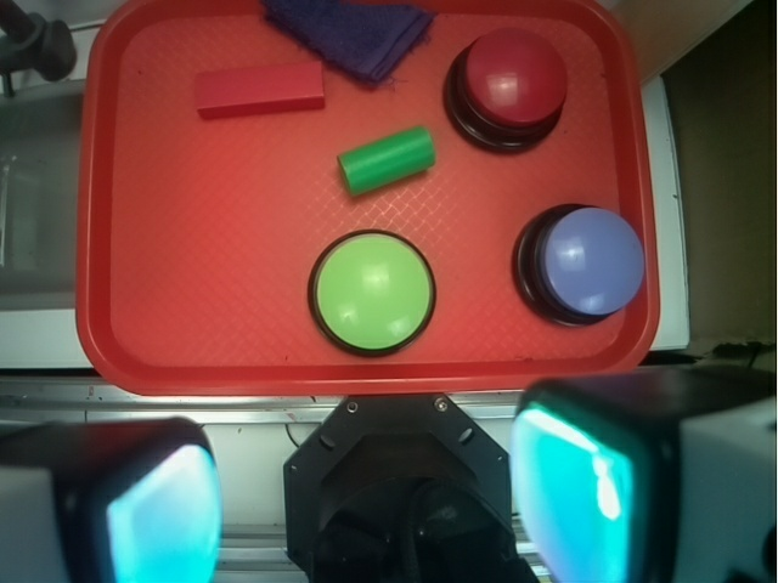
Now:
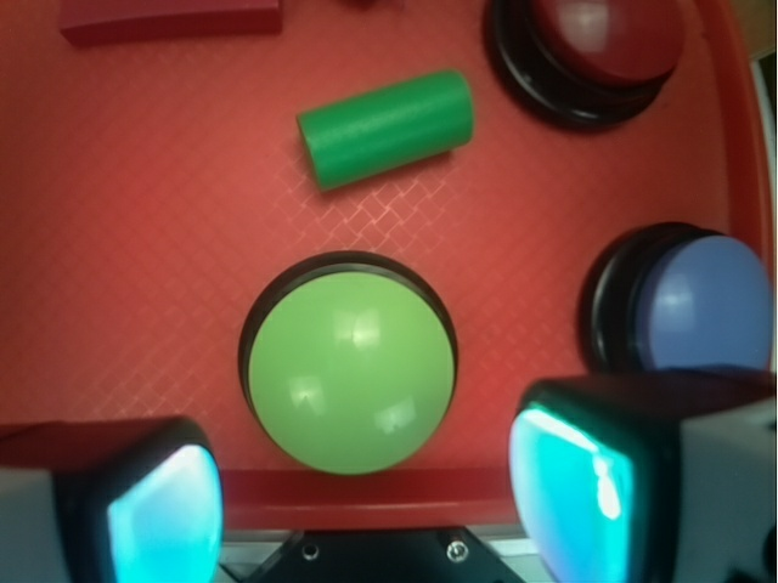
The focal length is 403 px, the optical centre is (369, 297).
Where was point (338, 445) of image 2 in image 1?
[366, 331]
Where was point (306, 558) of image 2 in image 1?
[350, 411]
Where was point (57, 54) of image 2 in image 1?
[192, 122]
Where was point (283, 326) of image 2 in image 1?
[335, 266]
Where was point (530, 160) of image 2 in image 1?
[476, 173]
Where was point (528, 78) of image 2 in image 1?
[469, 126]
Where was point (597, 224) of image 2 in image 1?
[521, 208]
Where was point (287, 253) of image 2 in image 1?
[333, 233]
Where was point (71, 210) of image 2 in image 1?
[206, 214]
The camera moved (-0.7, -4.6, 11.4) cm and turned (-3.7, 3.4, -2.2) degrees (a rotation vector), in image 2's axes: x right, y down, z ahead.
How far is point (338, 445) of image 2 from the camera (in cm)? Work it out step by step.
Match in image 1: (366, 331)
Lens distortion: small
Without the rotation = (366, 331) rotated by (3.7, -3.4, 2.2) degrees = (341, 304)
Disparity in y = 304 - 445 = -141 px
Pixels from centre = 304 - 297 = 7 px
Depth = (focal length * move down - pixels from centre * move ahead) / disparity = (403 * (-4.6) - 7 * 11.4) / (-141) = (-1853.8 - 79.8) / (-141) = -1933.6 / (-141) = 13.7 cm
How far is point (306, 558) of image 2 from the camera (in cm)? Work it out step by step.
Match in image 1: (350, 411)
Lens distortion: too large to triangulate
Depth: about 15.4 cm
